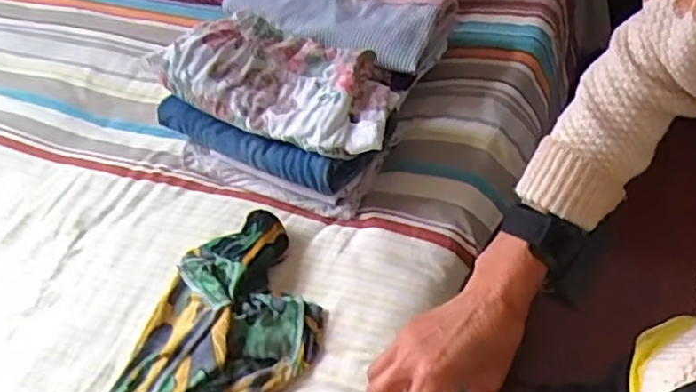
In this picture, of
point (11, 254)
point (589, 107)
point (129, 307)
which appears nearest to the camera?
point (589, 107)

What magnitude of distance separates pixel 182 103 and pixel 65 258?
0.216 m

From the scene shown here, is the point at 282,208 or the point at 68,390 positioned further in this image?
the point at 282,208

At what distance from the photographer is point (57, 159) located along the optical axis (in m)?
0.834

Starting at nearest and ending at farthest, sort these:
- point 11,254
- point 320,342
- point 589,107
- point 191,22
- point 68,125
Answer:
point 589,107
point 320,342
point 11,254
point 68,125
point 191,22

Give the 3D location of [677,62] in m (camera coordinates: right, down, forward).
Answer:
(0.207, -0.084, 0.369)

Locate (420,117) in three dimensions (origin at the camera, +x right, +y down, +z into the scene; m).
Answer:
(0.095, -0.102, 0.799)

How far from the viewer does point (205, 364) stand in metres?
0.592

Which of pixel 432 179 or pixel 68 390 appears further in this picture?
pixel 432 179

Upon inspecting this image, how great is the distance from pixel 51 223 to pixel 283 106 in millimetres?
308

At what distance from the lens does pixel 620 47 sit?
1.363ft

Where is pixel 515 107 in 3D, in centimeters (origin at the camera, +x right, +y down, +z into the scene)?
(21.7, -11.5, 77.8)

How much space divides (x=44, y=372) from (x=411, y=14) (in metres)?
0.572

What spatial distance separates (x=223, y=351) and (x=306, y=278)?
11.6 cm

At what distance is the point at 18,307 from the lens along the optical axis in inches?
26.99

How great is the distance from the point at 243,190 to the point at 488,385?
0.423 meters

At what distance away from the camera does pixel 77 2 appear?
1.047 m

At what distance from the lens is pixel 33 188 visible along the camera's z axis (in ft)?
2.615

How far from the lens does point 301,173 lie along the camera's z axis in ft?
2.268

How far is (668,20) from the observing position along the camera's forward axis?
0.373 m

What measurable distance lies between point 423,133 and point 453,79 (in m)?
0.110

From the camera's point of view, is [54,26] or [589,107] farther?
[54,26]

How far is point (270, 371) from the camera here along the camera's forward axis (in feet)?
1.938
